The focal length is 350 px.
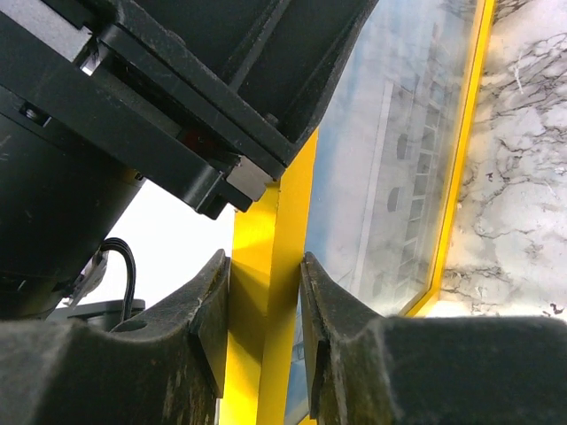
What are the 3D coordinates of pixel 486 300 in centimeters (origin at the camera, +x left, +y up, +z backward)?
(-20.8, -8.9, -35.7)

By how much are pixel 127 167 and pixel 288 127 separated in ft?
0.137

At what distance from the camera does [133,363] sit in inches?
1.83

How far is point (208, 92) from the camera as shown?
0.073 meters

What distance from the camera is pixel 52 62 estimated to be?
6.1cm

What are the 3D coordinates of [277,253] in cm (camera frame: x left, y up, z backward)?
(0.3, -1.3, -11.8)

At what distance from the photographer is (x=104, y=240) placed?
4.01 inches

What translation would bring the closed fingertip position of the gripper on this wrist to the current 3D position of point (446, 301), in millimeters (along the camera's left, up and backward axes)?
(-191, -81, -251)

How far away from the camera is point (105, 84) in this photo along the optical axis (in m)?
0.074

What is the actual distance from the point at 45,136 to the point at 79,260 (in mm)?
33

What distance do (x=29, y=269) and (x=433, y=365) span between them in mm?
86

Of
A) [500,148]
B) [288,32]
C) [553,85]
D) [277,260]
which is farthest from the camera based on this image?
[500,148]

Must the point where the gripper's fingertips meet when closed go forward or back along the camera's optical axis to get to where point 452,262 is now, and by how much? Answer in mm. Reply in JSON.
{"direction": "forward", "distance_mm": 244}

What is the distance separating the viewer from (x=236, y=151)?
0.263ft

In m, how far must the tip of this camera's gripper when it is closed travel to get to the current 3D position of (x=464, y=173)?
0.313

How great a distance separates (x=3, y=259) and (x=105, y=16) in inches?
2.17

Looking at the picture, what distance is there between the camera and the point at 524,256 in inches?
12.82

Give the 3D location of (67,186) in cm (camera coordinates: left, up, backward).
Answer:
(4.8, 0.6, -7.5)

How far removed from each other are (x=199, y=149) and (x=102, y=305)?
12.16 inches

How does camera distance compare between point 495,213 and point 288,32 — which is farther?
point 495,213

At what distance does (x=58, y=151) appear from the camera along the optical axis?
7.2 centimetres

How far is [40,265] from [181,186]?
1.56 inches

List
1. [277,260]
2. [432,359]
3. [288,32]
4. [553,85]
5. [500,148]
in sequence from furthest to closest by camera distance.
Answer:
[500,148]
[553,85]
[277,260]
[288,32]
[432,359]

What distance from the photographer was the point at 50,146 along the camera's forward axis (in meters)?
0.071

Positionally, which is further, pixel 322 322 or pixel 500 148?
pixel 500 148

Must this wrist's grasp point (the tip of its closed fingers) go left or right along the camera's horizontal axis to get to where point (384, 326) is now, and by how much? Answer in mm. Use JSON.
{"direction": "right", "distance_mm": 16}

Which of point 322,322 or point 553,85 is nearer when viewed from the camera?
point 322,322
